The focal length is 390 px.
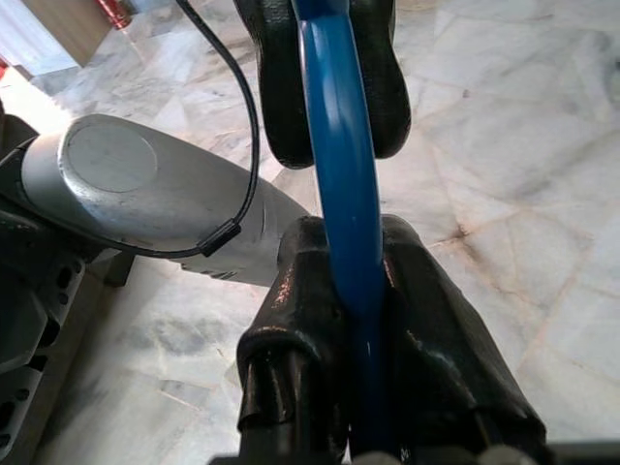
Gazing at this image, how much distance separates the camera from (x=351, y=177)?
6.1 cm

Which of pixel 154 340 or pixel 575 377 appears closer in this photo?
pixel 575 377

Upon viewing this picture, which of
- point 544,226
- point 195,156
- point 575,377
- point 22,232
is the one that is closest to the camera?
point 22,232

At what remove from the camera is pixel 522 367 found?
72.1 centimetres

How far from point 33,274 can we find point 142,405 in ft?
2.694

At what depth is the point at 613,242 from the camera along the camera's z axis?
0.801m

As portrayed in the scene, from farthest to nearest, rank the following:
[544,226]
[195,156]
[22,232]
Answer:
[544,226] → [195,156] → [22,232]

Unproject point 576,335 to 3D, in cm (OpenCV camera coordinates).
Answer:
(50.1, 20.4, 72.6)

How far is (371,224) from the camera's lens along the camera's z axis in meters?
0.061

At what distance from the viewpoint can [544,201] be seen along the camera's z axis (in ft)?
2.894

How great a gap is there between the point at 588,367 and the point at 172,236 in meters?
0.773

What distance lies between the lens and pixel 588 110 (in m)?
0.964

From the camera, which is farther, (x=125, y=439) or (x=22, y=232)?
(x=125, y=439)

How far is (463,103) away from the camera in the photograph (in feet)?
3.578

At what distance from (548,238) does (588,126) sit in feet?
1.080

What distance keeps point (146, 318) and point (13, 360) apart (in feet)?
2.900

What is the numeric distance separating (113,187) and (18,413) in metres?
0.129

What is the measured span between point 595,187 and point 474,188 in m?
0.252

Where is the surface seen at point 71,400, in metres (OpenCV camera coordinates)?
(-0.581, 0.424, 0.944)

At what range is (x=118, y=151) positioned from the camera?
0.235 m

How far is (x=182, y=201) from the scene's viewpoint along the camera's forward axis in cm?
24.5

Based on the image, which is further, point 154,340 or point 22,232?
point 154,340

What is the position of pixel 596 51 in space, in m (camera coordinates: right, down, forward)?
(0.778, -0.474, 1.055)
